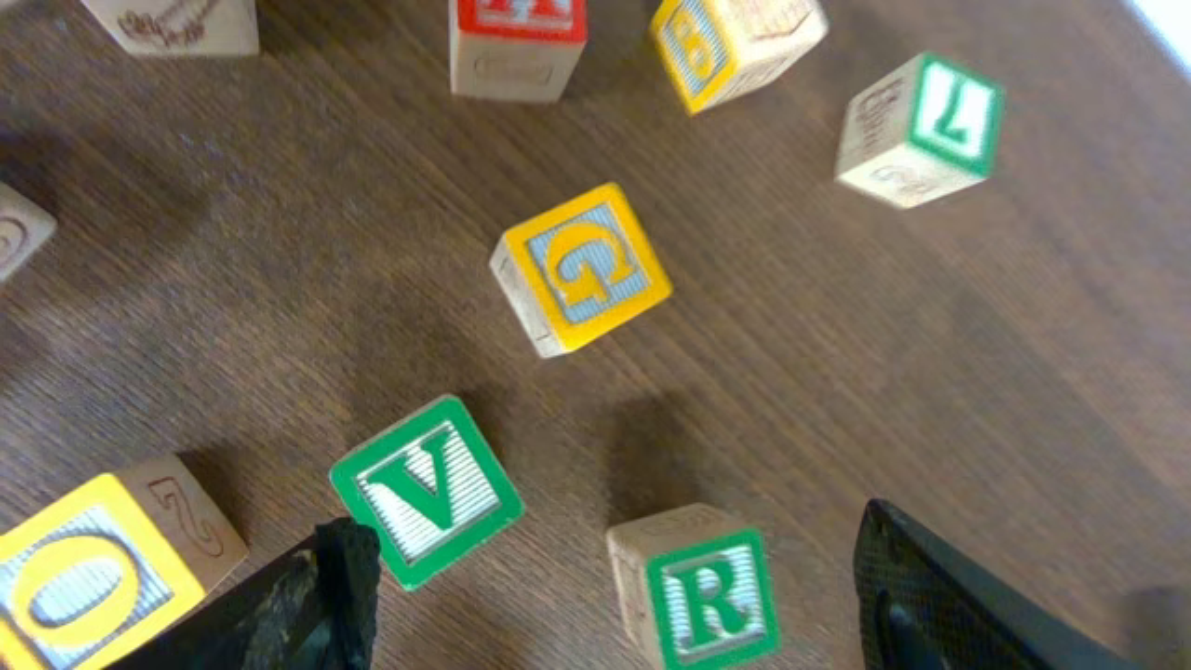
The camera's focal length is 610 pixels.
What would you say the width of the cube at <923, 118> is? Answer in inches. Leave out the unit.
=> 1.8
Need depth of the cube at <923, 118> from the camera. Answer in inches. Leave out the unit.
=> 6.6
